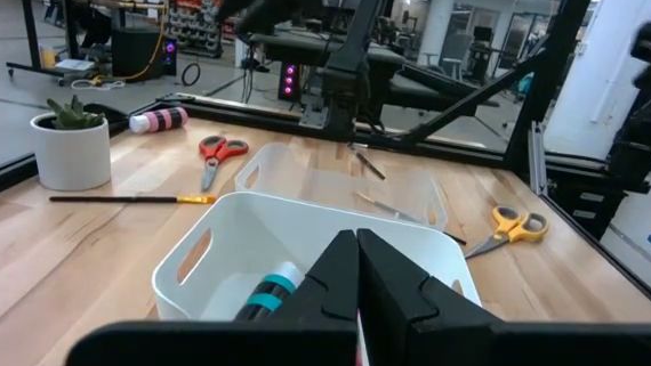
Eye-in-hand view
Measured from the camera, pixel column 339, row 16 is 0.714 meters away.
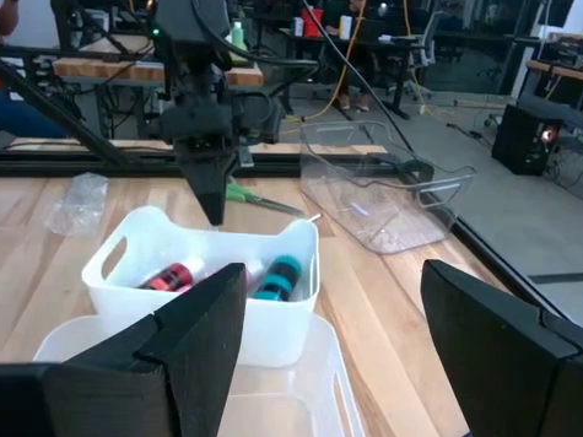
Measured from the camera, pixel column 289, row 33 is 4.152 meters away.
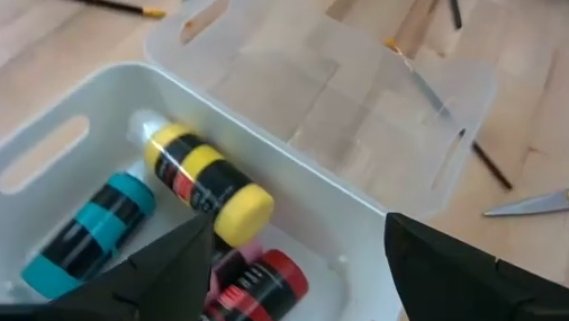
Measured from the camera, pixel column 174, row 96 is 0.211 meters away.
